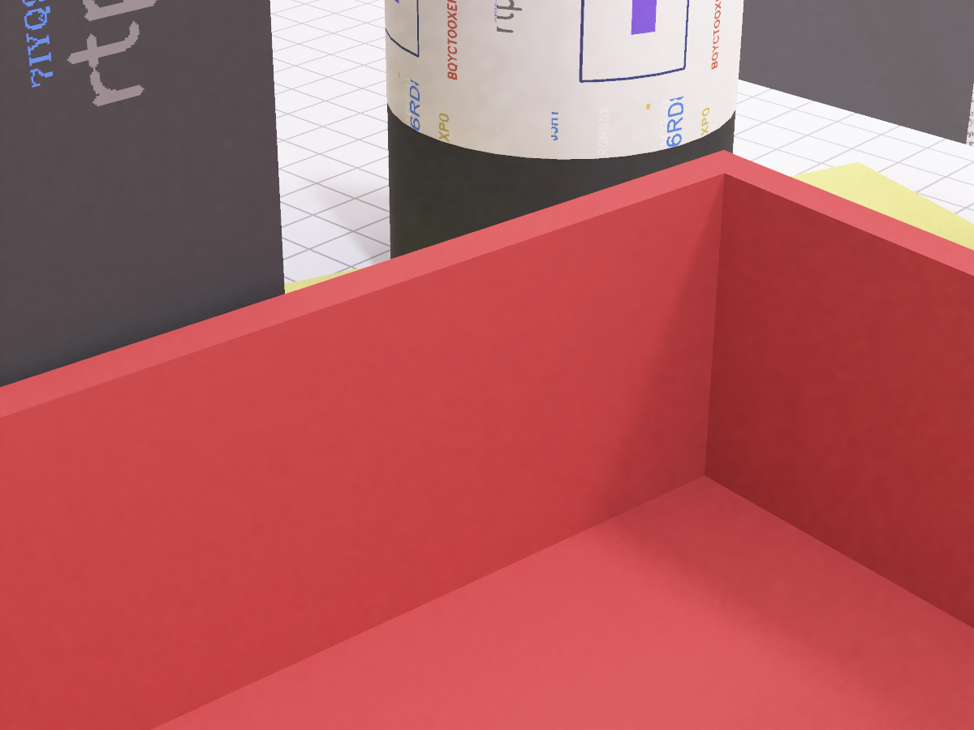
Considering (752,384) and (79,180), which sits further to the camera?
(752,384)

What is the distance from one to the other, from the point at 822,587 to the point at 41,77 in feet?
0.50

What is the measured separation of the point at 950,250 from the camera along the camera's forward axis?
0.29 metres

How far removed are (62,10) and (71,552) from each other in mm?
73

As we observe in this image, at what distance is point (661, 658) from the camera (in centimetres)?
30.0

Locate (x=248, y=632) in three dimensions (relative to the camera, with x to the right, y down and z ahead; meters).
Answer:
(-0.036, 0.040, 0.290)

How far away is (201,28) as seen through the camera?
0.855 ft

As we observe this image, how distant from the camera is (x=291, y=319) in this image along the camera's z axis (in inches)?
10.73

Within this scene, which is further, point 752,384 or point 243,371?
point 752,384

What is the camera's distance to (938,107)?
3.10 meters

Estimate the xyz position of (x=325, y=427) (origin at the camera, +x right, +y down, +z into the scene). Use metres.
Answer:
(-0.024, 0.009, 0.284)

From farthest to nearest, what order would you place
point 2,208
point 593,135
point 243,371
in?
point 593,135
point 243,371
point 2,208

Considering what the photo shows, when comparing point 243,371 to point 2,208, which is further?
point 243,371

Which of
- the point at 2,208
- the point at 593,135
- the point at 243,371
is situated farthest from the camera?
the point at 593,135

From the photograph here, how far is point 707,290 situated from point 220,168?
0.317 ft

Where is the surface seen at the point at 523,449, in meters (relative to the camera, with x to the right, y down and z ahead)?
(0.006, 0.014, 0.315)

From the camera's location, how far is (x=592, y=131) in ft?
1.26

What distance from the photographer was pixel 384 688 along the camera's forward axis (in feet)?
0.96

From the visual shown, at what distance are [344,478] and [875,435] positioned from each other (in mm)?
87

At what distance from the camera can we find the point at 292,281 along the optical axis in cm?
43.4

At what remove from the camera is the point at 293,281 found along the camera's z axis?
43.4 cm

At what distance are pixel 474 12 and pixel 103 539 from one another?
0.15 m

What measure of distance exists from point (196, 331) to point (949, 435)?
11.8cm
